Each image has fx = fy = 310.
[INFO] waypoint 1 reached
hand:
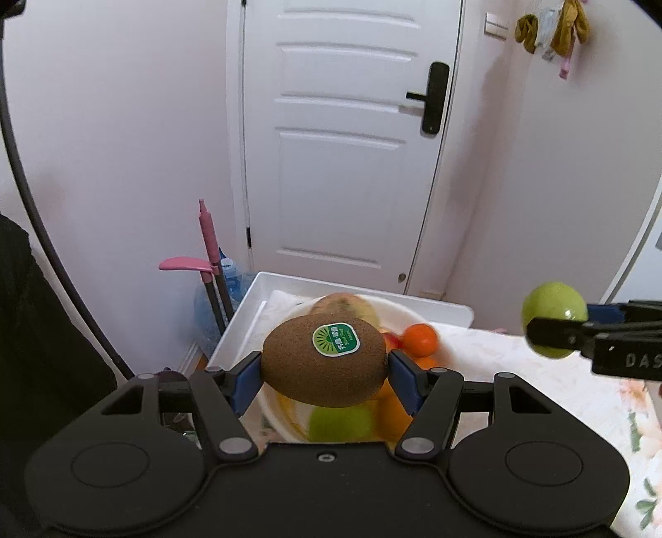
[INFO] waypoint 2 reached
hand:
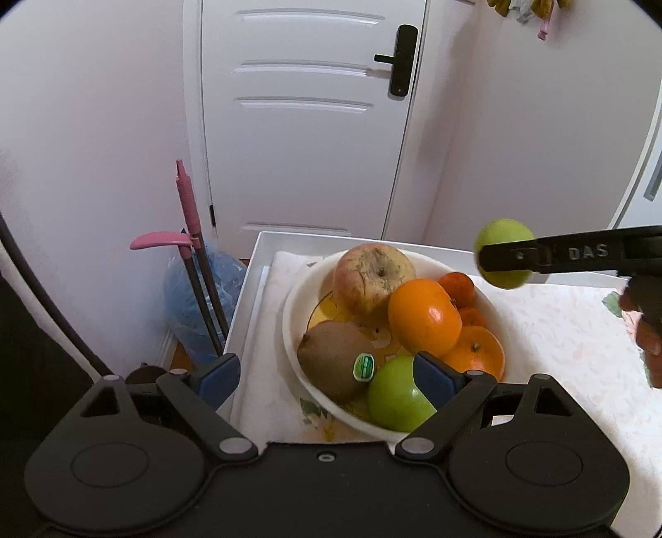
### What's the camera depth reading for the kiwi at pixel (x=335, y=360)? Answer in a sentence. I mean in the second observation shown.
The kiwi at pixel (x=335, y=360) appears at a camera distance of 195 millimeters.

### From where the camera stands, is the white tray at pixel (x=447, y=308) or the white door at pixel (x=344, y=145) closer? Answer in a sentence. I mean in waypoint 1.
Of the white tray at pixel (x=447, y=308) and the white door at pixel (x=344, y=145), the camera is closer to the white tray.

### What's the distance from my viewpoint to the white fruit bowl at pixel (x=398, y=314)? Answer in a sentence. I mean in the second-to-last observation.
The range from the camera to the white fruit bowl at pixel (x=398, y=314) is 352 millimeters.

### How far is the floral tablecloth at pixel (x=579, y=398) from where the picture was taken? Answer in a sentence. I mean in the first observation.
Measured from the camera, the floral tablecloth at pixel (x=579, y=398) is 290 millimeters away.

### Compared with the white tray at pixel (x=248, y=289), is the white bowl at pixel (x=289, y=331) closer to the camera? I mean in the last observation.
yes

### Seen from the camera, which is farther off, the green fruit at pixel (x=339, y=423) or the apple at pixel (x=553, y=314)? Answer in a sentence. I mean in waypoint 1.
Measured from the camera, the farther of the green fruit at pixel (x=339, y=423) and the apple at pixel (x=553, y=314) is the green fruit.

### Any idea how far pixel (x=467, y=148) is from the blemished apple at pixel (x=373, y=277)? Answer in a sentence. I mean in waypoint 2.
From pixel (x=467, y=148) to the blemished apple at pixel (x=373, y=277) it is 931 millimeters.

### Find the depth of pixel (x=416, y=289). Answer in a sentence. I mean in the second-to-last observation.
The photo places pixel (x=416, y=289) at a depth of 1454 millimeters.

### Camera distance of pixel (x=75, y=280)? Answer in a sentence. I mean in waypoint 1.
Along the camera's viewing axis, pixel (x=75, y=280) is 515 millimeters out.

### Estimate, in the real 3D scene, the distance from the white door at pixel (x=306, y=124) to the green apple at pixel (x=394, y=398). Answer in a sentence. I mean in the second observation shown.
The 3D distance between the white door at pixel (x=306, y=124) and the green apple at pixel (x=394, y=398) comes to 1076 millimeters.

